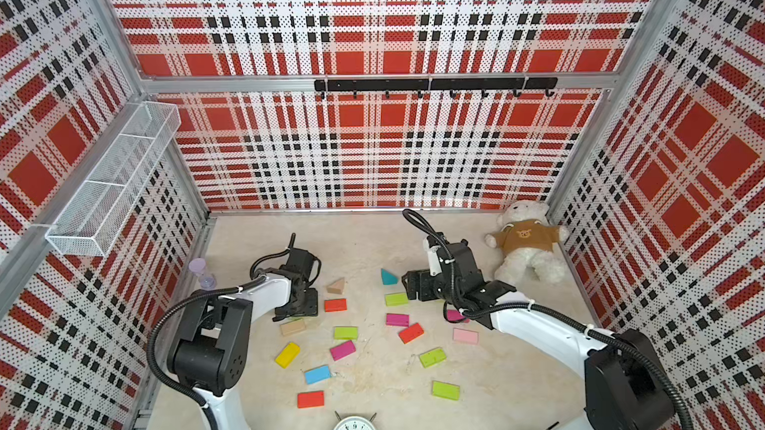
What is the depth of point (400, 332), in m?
0.95
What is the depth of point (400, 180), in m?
1.21
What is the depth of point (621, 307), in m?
0.94
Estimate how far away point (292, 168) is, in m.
1.16
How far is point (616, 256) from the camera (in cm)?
95.8
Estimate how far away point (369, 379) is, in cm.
88.2
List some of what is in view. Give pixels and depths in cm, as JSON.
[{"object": "red block", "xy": [309, 399], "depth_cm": 84.8}, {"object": "magenta rectangular block", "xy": [339, 352], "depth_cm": 91.9}, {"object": "blue rectangular block", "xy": [321, 373], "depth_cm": 88.4}, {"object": "yellow rectangular block", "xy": [291, 351], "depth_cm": 91.6}]
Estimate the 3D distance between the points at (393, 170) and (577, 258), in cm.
63.2
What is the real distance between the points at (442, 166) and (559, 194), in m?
0.39
